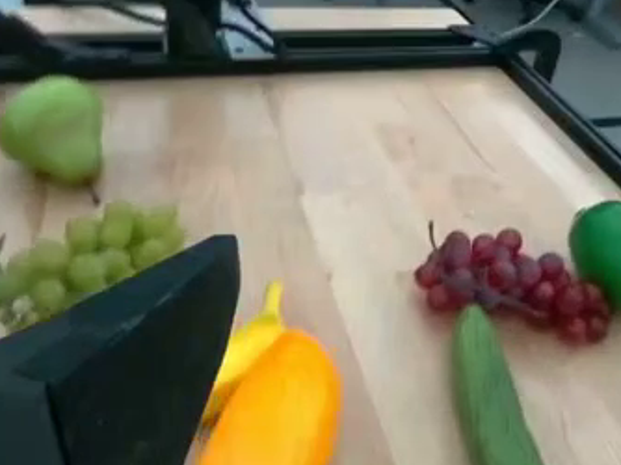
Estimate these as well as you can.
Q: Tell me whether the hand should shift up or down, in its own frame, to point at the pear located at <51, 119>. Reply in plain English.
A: For pointing at the pear located at <51, 119>, the required vertical shift in gripper coordinates is down.
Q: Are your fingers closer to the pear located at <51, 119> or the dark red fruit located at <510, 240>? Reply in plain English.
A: Weighing the pear located at <51, 119> against the dark red fruit located at <510, 240>, the one closer to the hand is the dark red fruit.
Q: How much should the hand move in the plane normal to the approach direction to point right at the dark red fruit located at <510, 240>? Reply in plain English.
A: The sideways and vertical offset from the gripper's axis to the dark red fruit located at <510, 240> is 6.9 cm right and 14.7 cm down.
